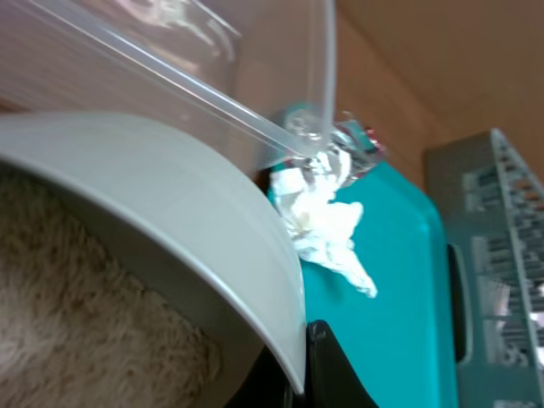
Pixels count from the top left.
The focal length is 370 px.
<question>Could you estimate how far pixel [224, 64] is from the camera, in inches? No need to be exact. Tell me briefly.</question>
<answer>The range from the camera to pixel [224, 64] is 13 inches.</answer>
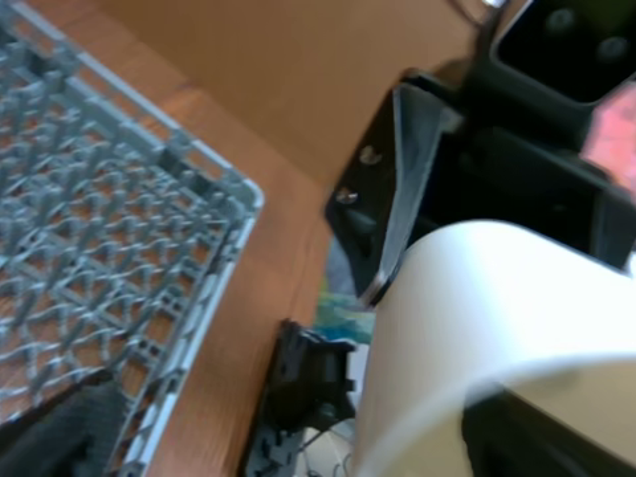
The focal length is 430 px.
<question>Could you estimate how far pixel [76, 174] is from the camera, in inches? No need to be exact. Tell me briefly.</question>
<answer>The range from the camera to pixel [76, 174] is 22 inches.</answer>
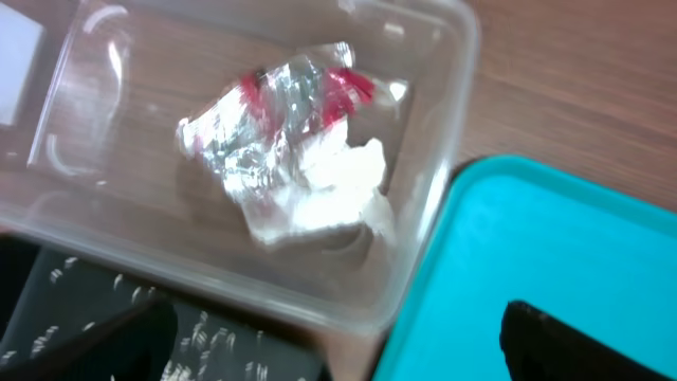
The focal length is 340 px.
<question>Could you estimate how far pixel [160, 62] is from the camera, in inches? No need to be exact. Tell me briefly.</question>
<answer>The range from the camera to pixel [160, 62] is 11 inches.</answer>
